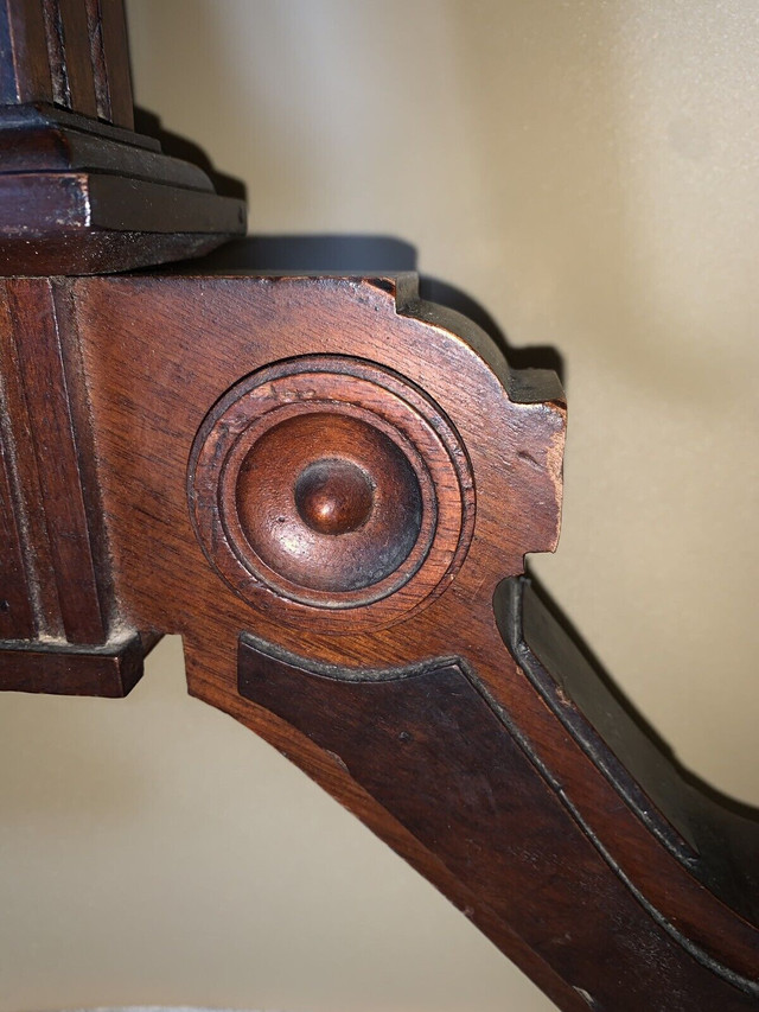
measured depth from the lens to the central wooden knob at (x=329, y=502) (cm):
24.1
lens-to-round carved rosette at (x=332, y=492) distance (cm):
24.2
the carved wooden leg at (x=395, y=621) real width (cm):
8.6
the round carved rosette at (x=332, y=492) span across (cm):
6.3
